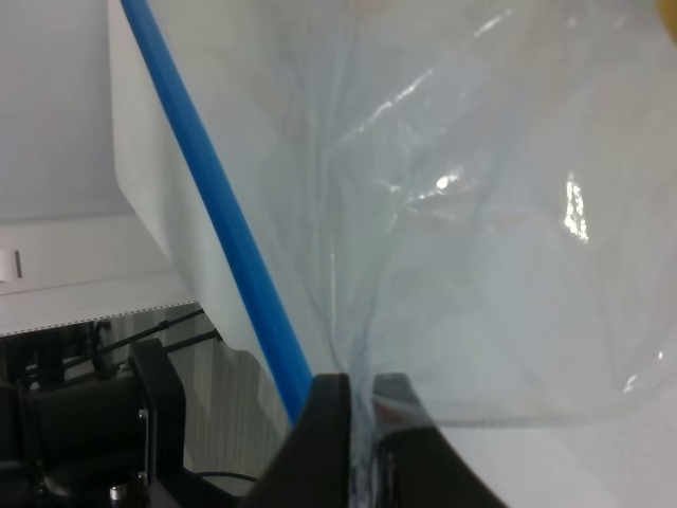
How far is the spot at 555,153 from where the picture was taken?
A. 55.8 cm B. 25.8 cm C. 120.5 cm D. 11.9 cm
B

How far is the spot at 178,187 from where the picture was taken?
A. 38.9 cm B. 63.1 cm
B

How far is the spot at 512,307 from where the picture was taken?
A. 10.9 cm B. 17.5 cm C. 27.8 cm D. 6.9 cm
C

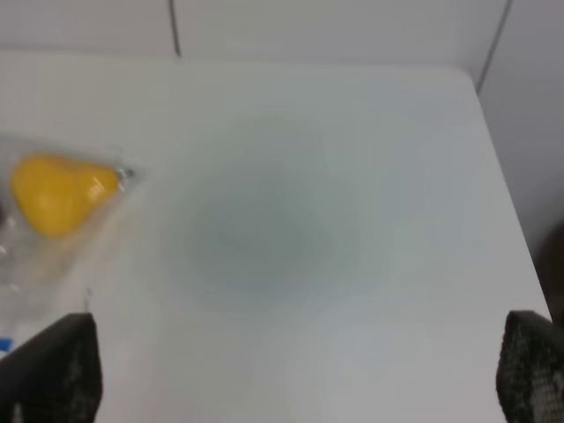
How far is the spot at 419,315 from where the picture was taken?
A. 163.6 cm B. 88.2 cm C. 303.5 cm D. 47.5 cm
D

How far is the spot at 265,51 from where the picture was taken?
A. 69.6 cm B. 26.1 cm C. 113.5 cm D. 42.6 cm
A

How far is the spot at 129,195 from where the picture was taken?
A. 138.4 cm B. 218.3 cm C. 55.7 cm D. 87.8 cm
C

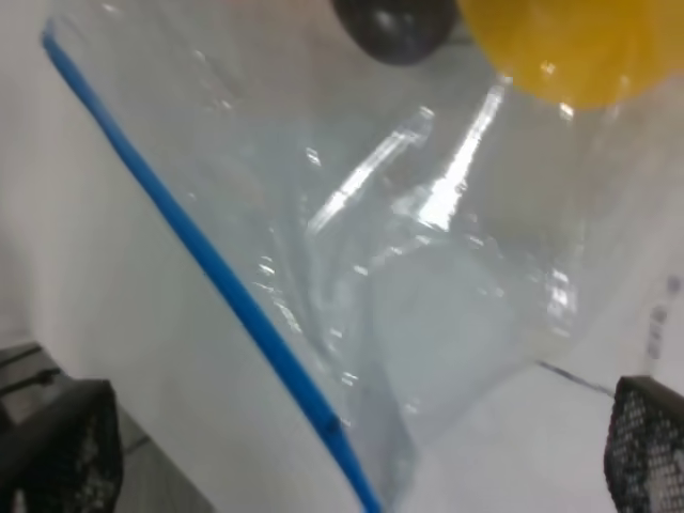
How far is the strip near 213,266 from where the picture was taken?
A. 19.1 cm B. 36.8 cm
B

How far is the yellow fruit near 576,44 from where the picture was taken?
A. 142.5 cm B. 20.4 cm C. 74.5 cm D. 39.0 cm
B

How far is the spot at 483,291 from where the picture was taken?
A. 13.4 cm B. 45.1 cm C. 24.5 cm
C

